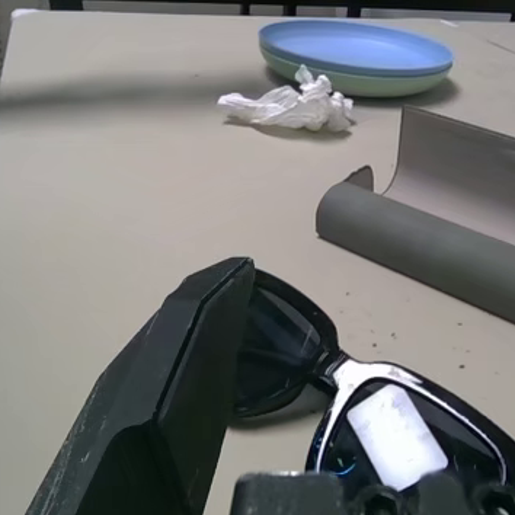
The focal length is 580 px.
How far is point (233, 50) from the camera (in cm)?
59.3
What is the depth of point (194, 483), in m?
0.090
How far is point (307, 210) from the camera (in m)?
0.317
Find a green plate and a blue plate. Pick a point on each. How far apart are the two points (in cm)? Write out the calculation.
Green plate: pixel (355, 85), depth ≈ 48.4 cm
Blue plate: pixel (329, 44), depth ≈ 60.4 cm
Gap in the image plane ≈ 7.6 cm
Depth gap = 60.4 - 48.4 = 12.0 cm
Distance = sqrt(gap in the image plane^2 + depth gap^2) = sqrt(7.6^2 + 12.0^2) = 14.2 cm
